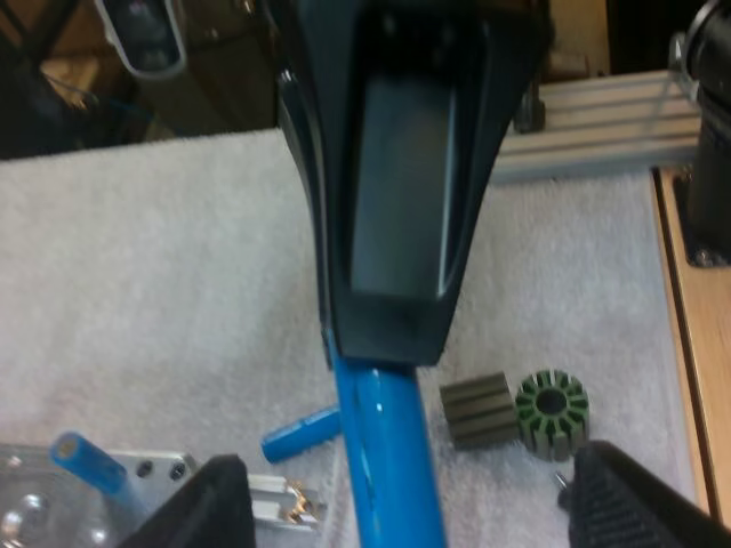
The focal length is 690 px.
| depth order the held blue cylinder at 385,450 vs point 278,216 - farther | point 278,216 |
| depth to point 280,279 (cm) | 53.8 |
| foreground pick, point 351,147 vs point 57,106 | point 351,147 |
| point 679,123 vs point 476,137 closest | point 476,137 |
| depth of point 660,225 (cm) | 48.4 |
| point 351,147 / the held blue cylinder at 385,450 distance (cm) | 6.2 |
